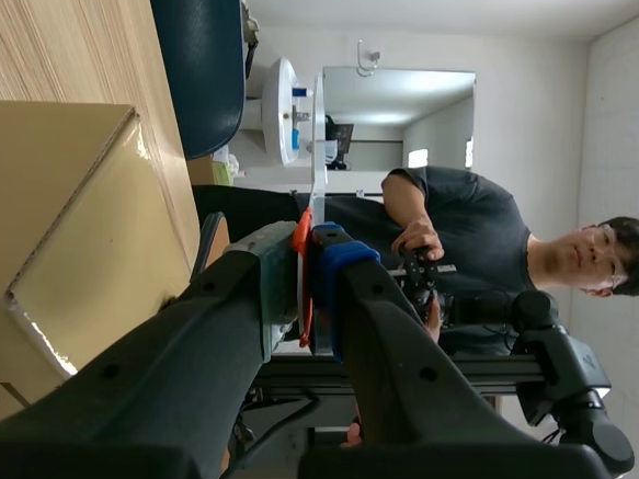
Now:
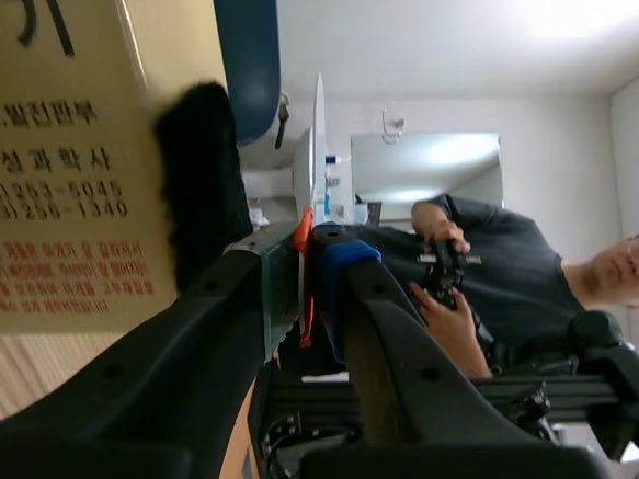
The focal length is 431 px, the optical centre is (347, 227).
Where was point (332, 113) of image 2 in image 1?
[305, 39]
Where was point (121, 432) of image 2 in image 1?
on the gripper
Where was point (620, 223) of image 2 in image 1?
[581, 172]
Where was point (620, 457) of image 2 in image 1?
[537, 424]
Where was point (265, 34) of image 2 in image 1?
[229, 41]
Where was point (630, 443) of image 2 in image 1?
[547, 414]
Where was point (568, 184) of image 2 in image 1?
[537, 131]
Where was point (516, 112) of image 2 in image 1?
[496, 51]
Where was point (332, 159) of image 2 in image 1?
[303, 92]
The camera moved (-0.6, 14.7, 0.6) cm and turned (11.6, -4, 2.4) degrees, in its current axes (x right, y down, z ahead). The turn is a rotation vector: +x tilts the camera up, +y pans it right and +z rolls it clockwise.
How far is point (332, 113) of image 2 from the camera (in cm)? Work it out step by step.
Same point in image 1: (305, 39)
Lens distortion: small
Corrected for the turn = (305, 39) rotated by (-11.6, 4, -2.4) degrees = (331, 137)
Shift in y = 137 − 113 = 24 px
Pixels from centre = 137 − 227 = -90 px
Depth = (focal length × move down − pixels from centre × move ahead) / shift = (431 × 14.7 − (-90) × 0.6) / 24 = (6335.7 − (-54)) / 24 = 6389.7 / 24 = 266.2 cm
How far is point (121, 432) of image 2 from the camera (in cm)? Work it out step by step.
Same point in image 1: it moves with the camera, so can't triangulate
Estimated depth ≈ 5.5 cm
